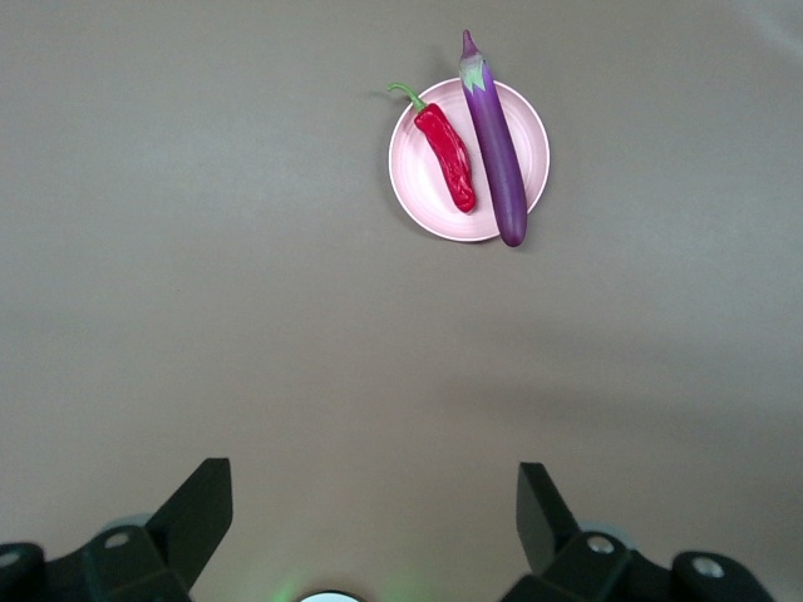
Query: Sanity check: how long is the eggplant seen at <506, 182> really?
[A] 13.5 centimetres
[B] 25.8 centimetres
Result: [B] 25.8 centimetres
